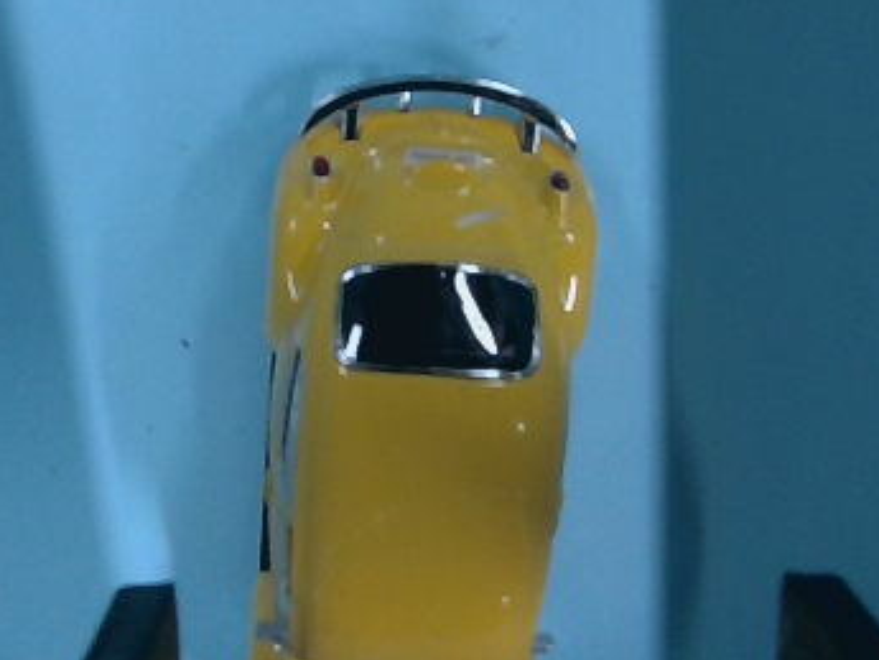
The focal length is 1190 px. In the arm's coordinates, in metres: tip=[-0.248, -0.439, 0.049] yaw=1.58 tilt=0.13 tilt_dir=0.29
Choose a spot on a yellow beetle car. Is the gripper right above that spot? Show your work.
Yellow beetle car: pixel (434, 235)
Spot straight below the gripper: (465, 587)
Gap right in the image ≈ -0.004 m
Gap up in the image ≈ 0.050 m
Image right, in the arm's axes = (cos(yaw), sin(yaw)) = (cos(1.58), sin(1.58)) = (-0.009, 1.000)
Image up, in the arm's axes = (-sin(yaw), cos(yaw)) = (-1.000, -0.009)
Move = gap right × image right + gap up × image up = -0.004 × (-0.009, 1.000) + 0.050 × (-1.000, -0.009) = (-0.050, -0.004) m
Goal = tip + move = (-0.248, -0.439) + (-0.050, -0.004) = (-0.298, -0.443) m
Distance to move = √((-0.050)² + (-0.004)²) = 0.050 m
Lined up (within 0.02 m)? 0.050 ≥ 0.02, so no
